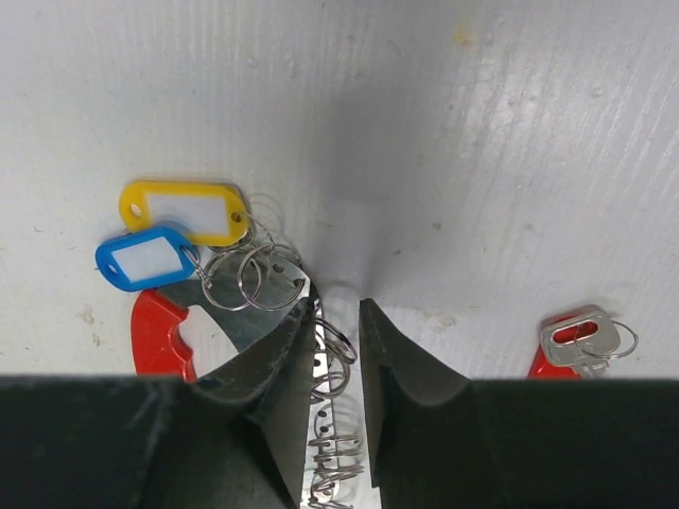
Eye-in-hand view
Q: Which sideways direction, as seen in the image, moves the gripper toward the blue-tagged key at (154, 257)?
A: left
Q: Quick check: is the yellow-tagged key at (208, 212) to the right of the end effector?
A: Nope.
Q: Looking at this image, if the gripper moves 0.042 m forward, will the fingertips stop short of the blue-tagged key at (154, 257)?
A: Nope.
